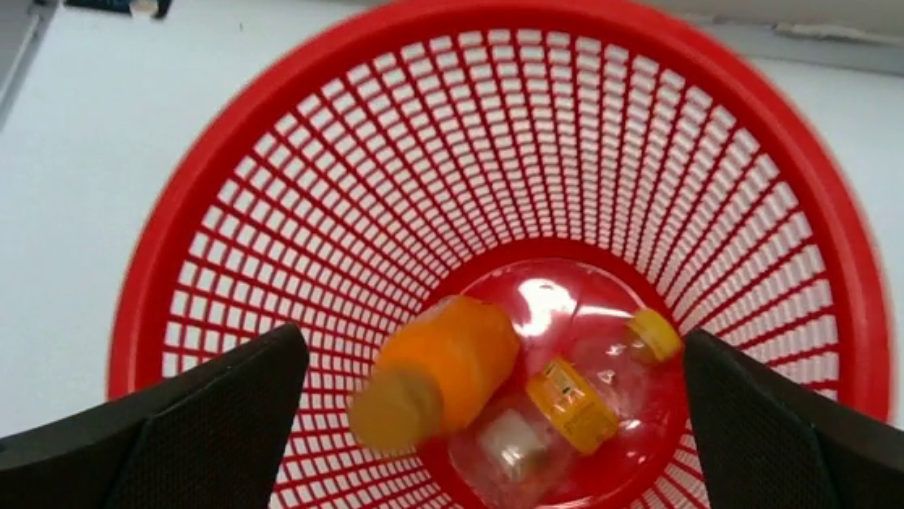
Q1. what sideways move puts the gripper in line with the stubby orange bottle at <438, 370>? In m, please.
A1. 0.032 m to the left

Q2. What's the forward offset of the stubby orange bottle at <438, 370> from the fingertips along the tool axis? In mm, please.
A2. 70 mm

